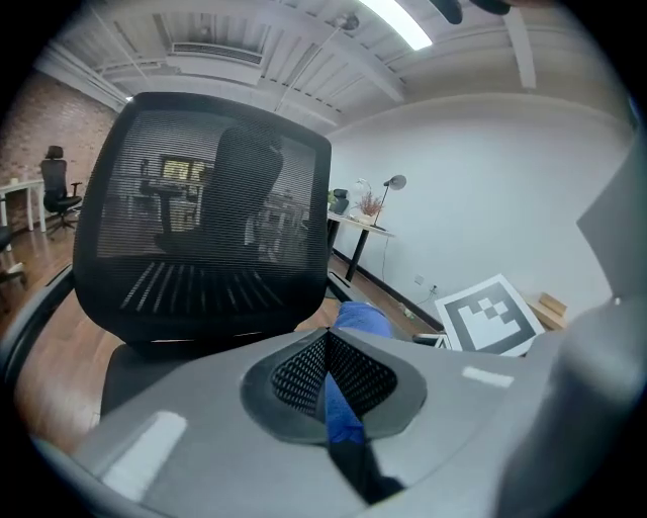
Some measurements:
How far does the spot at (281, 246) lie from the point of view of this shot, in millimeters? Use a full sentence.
The spot at (281, 246) has a depth from the camera of 285 mm.
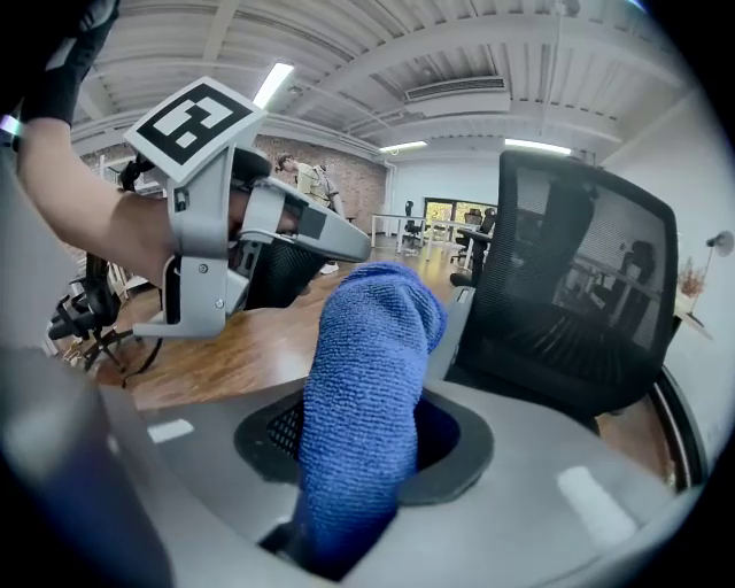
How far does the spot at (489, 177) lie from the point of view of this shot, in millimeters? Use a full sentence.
The spot at (489, 177) has a depth from the camera of 3326 mm.
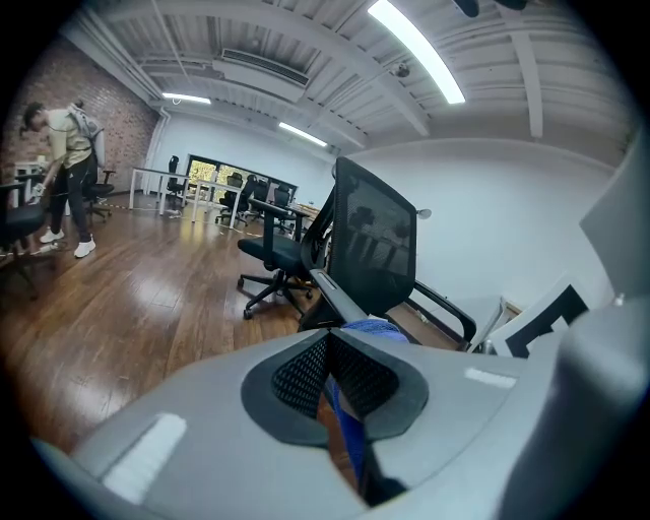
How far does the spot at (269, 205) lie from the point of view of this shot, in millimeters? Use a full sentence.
The spot at (269, 205) has a depth from the camera of 779 mm.
